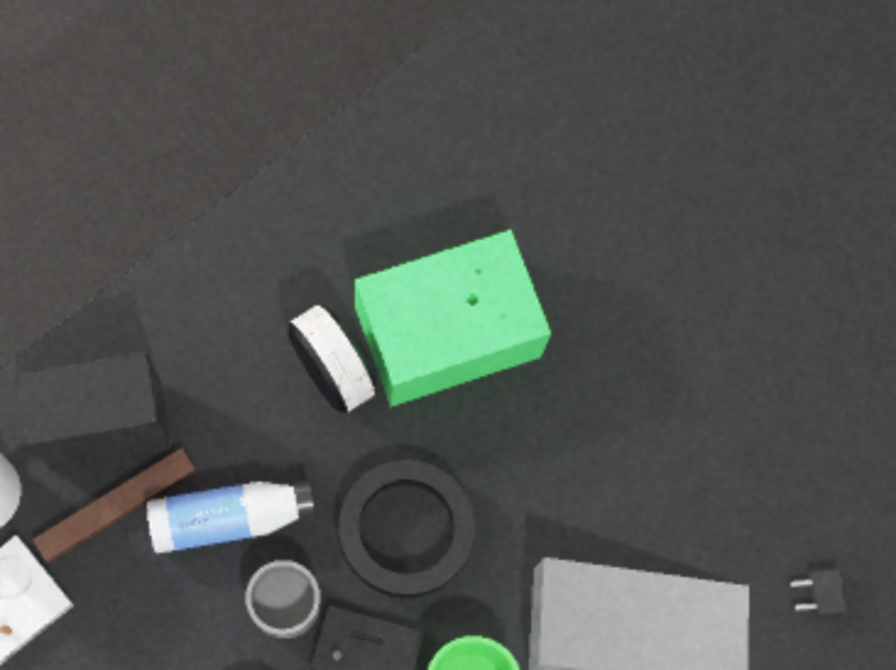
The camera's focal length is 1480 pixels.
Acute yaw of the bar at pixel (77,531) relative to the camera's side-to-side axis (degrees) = 34
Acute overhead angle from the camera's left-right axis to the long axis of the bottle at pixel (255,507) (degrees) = 11
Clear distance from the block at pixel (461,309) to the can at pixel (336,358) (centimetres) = 1
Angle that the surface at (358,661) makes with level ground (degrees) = 0
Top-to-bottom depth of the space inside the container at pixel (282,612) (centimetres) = 3
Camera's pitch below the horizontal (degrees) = 73
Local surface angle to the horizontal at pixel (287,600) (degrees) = 0
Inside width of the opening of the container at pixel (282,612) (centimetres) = 5
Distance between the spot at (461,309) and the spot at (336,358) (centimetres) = 11
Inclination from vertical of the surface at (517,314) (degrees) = 89
